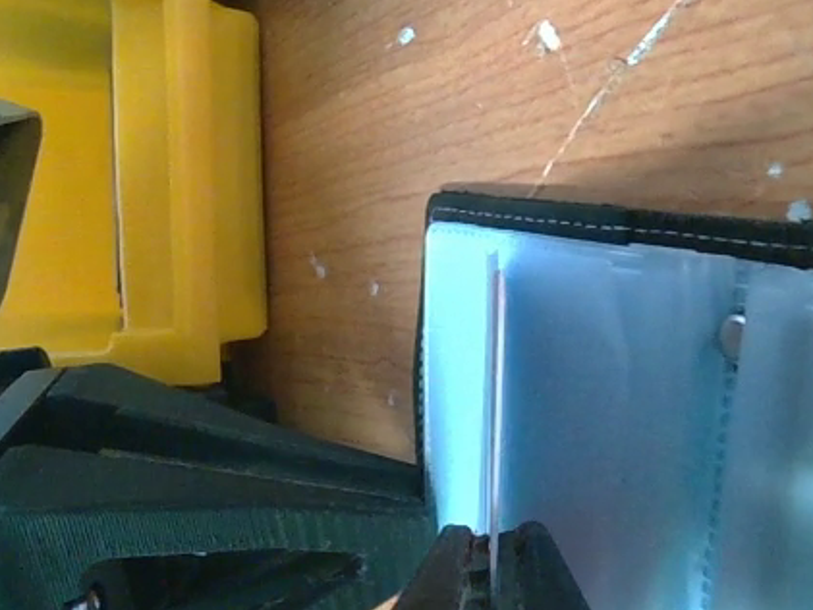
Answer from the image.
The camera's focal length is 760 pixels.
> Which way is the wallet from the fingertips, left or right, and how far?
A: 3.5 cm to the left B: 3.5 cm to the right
B
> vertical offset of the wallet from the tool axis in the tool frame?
1.7 cm up.
